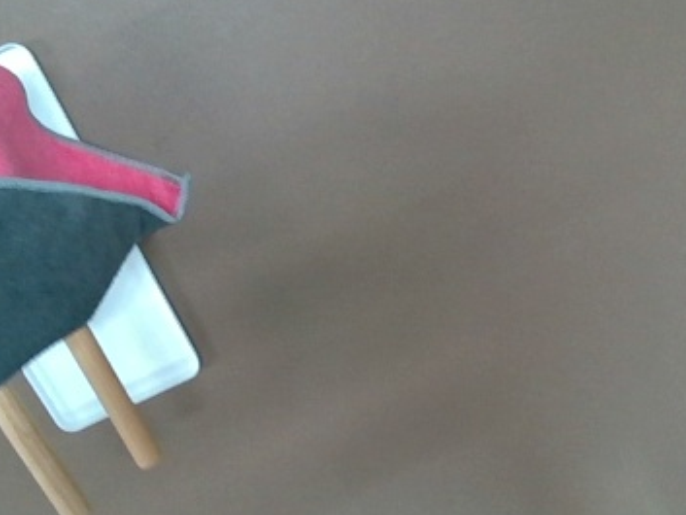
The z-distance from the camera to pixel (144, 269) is 50 cm.
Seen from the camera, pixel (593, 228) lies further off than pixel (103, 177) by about 9 cm.
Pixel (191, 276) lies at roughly 51 cm from the camera.
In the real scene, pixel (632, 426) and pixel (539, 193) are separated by 21 cm, point to point.
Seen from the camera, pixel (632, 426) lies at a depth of 60 cm.
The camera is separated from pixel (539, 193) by 53 cm.
